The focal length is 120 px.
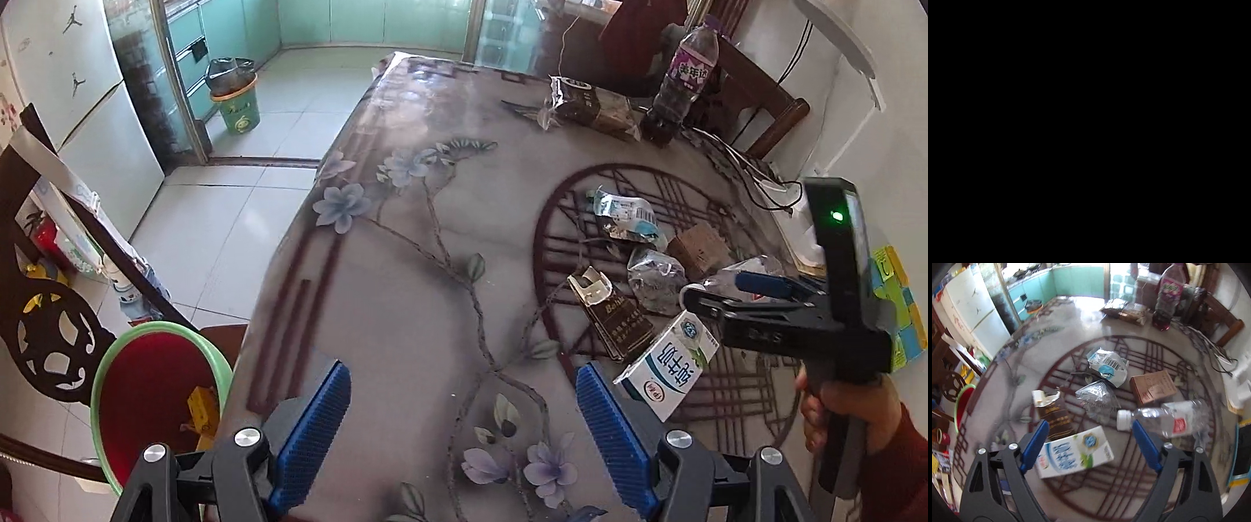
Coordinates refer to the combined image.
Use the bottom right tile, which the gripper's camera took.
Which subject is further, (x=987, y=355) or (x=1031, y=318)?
(x=987, y=355)

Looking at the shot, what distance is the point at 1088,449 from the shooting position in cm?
14.9

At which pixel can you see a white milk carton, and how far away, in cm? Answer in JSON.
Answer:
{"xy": [1074, 455], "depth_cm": 14.6}

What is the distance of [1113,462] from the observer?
0.171m

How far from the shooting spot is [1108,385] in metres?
0.233

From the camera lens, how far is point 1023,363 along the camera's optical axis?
0.273 m

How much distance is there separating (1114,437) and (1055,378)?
0.537 ft

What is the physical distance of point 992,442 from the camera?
0.601 ft

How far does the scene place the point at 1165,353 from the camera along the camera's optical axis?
0.272m

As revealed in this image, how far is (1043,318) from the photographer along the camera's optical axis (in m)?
0.370

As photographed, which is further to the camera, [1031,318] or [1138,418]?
[1031,318]

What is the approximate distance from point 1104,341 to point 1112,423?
0.651ft

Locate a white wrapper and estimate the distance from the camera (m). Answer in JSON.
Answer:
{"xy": [1108, 365], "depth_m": 0.217}

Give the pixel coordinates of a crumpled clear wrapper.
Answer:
(1098, 398)

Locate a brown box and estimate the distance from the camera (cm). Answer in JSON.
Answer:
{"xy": [1152, 386], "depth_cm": 20.5}

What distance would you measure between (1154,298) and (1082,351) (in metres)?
0.819

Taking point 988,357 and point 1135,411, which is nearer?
point 1135,411

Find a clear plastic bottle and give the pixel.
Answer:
(1167, 419)

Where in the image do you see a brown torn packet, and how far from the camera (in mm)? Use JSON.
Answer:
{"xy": [1054, 414], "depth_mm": 182}

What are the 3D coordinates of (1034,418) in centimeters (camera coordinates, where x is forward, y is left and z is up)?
(21.0, 10.7, -5.8)

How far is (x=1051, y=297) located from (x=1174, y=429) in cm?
286.7

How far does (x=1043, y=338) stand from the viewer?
31.1 cm

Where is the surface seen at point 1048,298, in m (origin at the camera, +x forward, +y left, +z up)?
(1.939, 0.871, 1.862)
